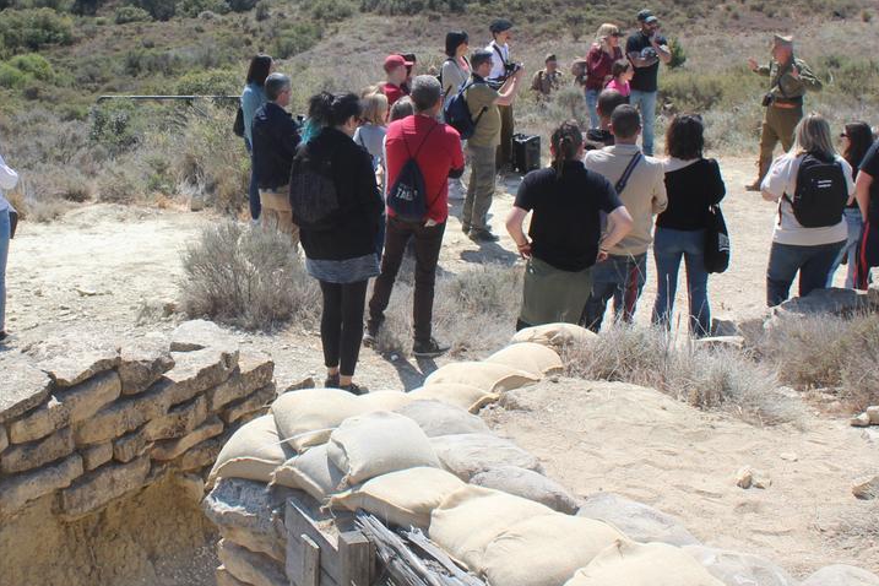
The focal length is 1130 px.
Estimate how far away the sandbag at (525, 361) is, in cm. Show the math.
Edges: (495, 352), (561, 369)
Actual size ~ 34.3 cm
Size in pixels = sqrt((561 - 495)**2 + (369 - 352)**2) = 68 px
Depth = focal length * actual size / size in pixels = 1130 * 34.3 / 68 = 570.0 cm
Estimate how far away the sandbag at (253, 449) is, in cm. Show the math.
Edges: (217, 456), (290, 455)
Actual size ~ 28.9 cm
Size in pixels = sqrt((290 - 217)**2 + (456 - 455)**2) = 73 px
Depth = focal length * actual size / size in pixels = 1130 * 28.9 / 73 = 447.4 cm
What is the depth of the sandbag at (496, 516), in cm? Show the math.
Edges: (428, 535), (555, 513)
Actual size ~ 39.2 cm
Size in pixels = sqrt((555 - 428)**2 + (535 - 513)**2) = 129 px
Depth = focal length * actual size / size in pixels = 1130 * 39.2 / 129 = 343.4 cm
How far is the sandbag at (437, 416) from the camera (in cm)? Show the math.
Edges: (400, 414), (480, 418)
Actual size ~ 31.7 cm
Size in pixels = sqrt((480 - 400)**2 + (418 - 414)**2) = 80 px
Depth = focal length * actual size / size in pixels = 1130 * 31.7 / 80 = 447.8 cm
